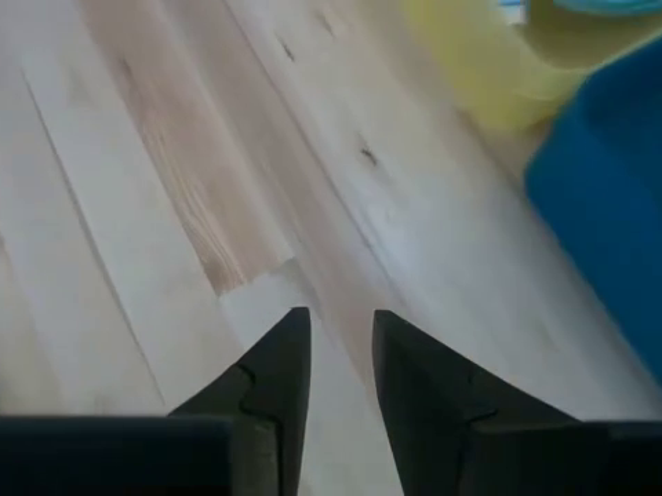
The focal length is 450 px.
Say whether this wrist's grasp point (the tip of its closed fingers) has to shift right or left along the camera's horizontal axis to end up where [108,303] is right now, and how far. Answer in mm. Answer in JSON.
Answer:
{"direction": "left", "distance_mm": 114}

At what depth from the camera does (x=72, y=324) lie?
0.701 feet

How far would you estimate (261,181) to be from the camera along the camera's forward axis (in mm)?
233

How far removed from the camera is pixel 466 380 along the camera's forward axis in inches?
2.80

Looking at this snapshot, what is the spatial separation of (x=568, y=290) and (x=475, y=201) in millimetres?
62

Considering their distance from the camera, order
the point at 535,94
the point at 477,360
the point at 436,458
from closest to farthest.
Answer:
the point at 436,458 → the point at 535,94 → the point at 477,360

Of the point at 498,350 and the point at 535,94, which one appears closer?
the point at 535,94

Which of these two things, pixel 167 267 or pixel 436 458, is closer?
pixel 436 458

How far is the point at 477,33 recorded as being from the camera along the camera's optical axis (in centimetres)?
19.8

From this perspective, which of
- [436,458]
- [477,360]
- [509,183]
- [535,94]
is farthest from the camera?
[509,183]

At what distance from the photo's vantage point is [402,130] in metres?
0.24

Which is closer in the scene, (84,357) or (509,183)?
(84,357)

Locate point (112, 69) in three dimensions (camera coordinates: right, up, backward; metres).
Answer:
(-0.124, 0.101, -0.246)

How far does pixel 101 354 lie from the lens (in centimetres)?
21.1

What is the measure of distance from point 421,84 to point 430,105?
13 mm

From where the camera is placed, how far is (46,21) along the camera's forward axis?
25.2 cm

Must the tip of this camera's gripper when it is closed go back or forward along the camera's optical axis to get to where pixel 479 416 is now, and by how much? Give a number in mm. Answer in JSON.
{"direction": "back", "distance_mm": 49}

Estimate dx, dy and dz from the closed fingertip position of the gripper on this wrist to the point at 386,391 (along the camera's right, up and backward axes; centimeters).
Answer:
(0.8, -1.0, 1.6)

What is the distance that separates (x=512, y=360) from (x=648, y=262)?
2.84 inches

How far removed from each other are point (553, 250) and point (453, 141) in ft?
0.24

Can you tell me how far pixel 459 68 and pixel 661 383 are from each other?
175 mm

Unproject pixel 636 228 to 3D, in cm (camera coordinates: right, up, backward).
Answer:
(11.1, 0.7, -16.9)

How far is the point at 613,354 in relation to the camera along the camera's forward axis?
0.22 m

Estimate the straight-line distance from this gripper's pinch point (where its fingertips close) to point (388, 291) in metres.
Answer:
0.12

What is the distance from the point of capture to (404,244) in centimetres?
22.8

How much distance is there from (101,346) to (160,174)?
9.2cm

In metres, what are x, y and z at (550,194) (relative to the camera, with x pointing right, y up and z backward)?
(0.101, 0.024, -0.212)
